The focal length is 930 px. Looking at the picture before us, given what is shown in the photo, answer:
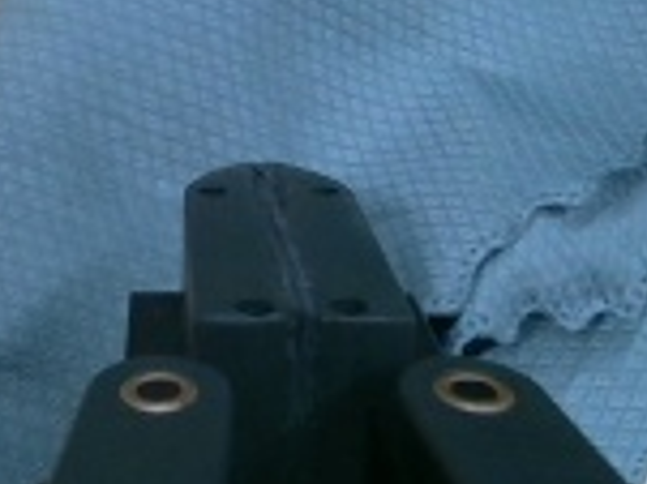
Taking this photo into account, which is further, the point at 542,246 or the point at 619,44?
the point at 619,44

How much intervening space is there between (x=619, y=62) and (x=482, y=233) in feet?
0.162

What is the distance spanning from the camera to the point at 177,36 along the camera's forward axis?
5.86 inches

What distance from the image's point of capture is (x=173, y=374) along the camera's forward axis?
0.075m

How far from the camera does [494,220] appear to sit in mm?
141

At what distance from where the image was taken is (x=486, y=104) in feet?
0.533

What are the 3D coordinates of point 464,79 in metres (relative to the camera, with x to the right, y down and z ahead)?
(0.024, -0.028, 0.165)

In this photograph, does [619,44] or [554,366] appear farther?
[619,44]

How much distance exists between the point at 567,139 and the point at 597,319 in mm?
30

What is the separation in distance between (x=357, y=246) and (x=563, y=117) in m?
0.078

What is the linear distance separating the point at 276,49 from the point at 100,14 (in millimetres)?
30

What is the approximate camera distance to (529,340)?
14.3cm

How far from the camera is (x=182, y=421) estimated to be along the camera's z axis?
0.225 feet

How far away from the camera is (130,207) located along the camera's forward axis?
0.139 meters

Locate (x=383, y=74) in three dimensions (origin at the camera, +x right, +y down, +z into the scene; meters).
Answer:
(0.010, -0.029, 0.163)

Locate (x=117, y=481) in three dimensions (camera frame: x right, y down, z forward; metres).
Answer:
(-0.014, 0.016, 0.062)

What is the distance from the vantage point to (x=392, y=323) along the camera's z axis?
83 millimetres

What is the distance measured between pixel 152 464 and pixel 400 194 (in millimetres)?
89

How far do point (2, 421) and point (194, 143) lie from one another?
0.053 meters

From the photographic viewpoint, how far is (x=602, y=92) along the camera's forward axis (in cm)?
16.4
